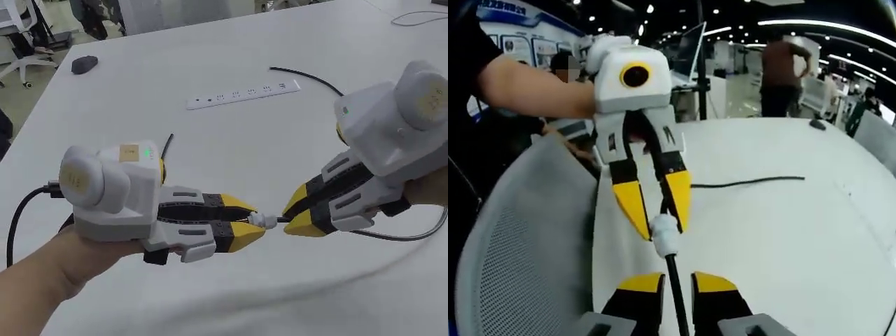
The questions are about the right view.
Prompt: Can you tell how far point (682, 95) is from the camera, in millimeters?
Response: 2461 millimeters or so.

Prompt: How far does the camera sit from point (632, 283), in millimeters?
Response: Maybe 79 millimeters.

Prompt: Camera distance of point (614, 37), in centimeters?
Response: 14.6 centimeters, roughly.

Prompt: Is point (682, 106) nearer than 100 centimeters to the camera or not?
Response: No.

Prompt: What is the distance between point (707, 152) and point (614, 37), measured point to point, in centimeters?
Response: The distance is about 37.1 centimeters.

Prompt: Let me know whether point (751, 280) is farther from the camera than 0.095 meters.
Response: Yes.

